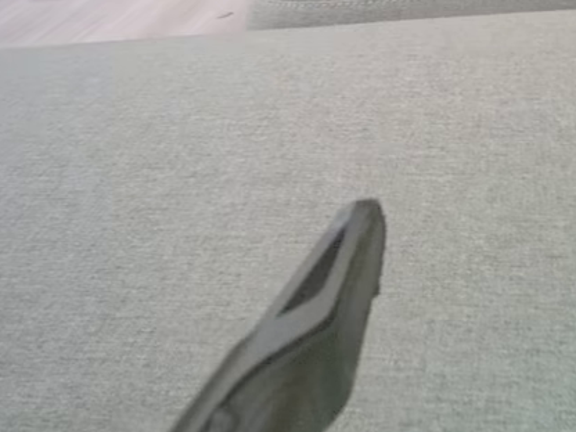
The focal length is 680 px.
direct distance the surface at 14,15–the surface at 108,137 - 161.5 cm.
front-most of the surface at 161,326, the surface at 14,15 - The surface at 161,326.
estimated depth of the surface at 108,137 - 33.8 cm.
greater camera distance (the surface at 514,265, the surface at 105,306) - The surface at 105,306.
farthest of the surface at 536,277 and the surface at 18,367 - The surface at 18,367.
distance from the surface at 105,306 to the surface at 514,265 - 13.0 cm.
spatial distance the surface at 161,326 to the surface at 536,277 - 11.5 cm.
